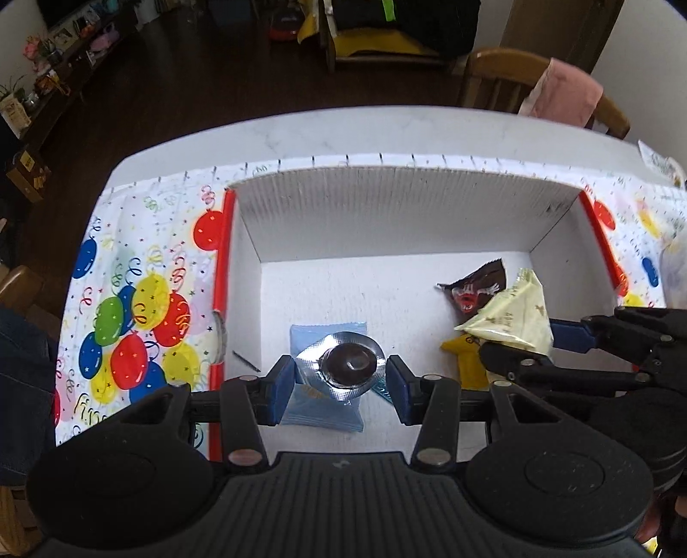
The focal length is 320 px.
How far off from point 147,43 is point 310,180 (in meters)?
3.55

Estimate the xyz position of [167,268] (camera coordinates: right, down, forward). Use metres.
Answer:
(-0.172, -0.017, 0.287)

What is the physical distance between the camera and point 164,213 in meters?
0.31

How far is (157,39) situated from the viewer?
2.09 meters

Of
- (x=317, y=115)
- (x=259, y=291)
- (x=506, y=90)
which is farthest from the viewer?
(x=506, y=90)

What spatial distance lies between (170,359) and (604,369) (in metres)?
0.36

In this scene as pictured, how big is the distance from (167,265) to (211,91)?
180.0 centimetres

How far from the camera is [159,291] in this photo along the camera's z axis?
278 millimetres

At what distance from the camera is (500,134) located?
1.234 ft

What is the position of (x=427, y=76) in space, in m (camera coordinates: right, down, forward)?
(0.527, -1.262, 1.588)

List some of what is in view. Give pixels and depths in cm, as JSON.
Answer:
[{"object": "white box", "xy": [386, 215], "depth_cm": 24.1}, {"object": "balloon-print tablecloth", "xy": [137, 313], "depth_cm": 26.8}, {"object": "yellow wrapper", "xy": [466, 358], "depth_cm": 23.9}, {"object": "blue packet", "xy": [326, 412], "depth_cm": 22.2}, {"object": "white table", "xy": [344, 137], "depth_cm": 35.9}, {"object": "dark brown wrapper", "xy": [475, 289], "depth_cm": 24.6}]

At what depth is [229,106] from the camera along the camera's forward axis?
1.47 meters

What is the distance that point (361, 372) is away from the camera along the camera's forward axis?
15.1 cm

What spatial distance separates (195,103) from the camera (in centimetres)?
151.2

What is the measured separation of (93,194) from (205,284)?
5.208 ft

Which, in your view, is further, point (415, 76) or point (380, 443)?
point (415, 76)

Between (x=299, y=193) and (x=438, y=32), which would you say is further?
(x=438, y=32)

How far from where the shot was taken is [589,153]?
1.231ft
